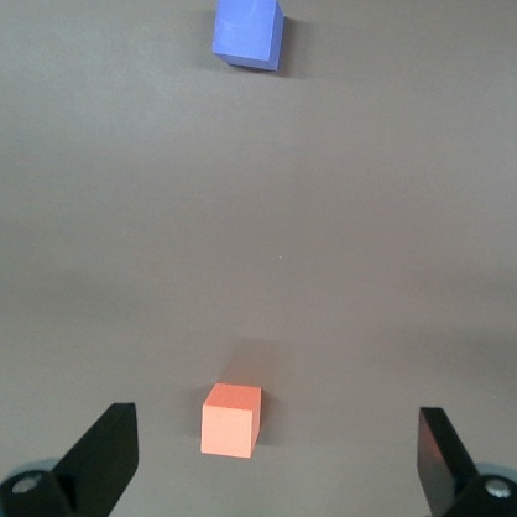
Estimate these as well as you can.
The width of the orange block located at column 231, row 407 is 6.8cm.
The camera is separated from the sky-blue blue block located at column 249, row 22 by 47.8cm.
